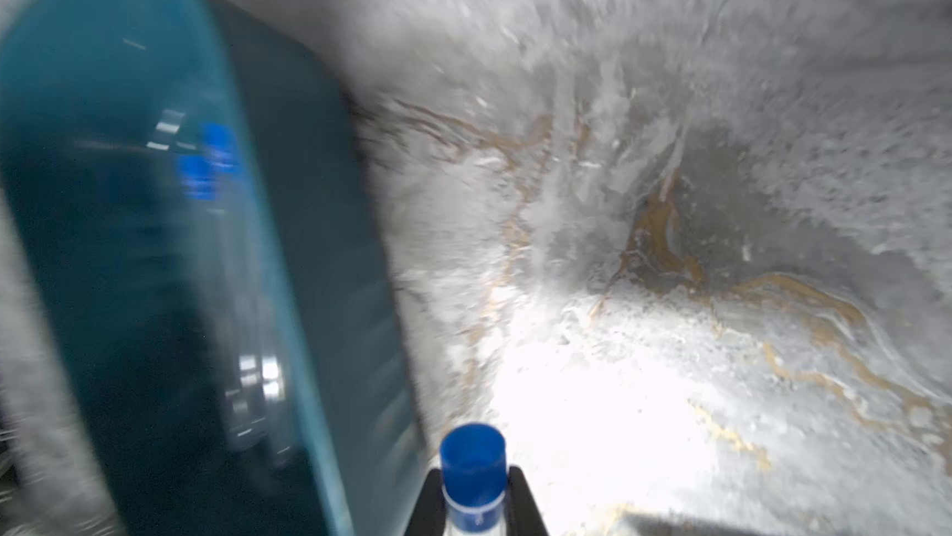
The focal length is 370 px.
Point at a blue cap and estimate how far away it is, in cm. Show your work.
Pixel: (474, 446)
Edges: (443, 480), (507, 475)
Size in pixels = sqrt((507 - 443)^2 + (480 - 475)^2) = 64 px
Physical size ≈ 1.4 cm
Depth = focal length * physical size / size in pixels = 370 * 1.4 / 64 = 8.1 cm
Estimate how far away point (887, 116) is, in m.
0.098
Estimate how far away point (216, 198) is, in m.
0.193
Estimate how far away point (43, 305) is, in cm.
17.1
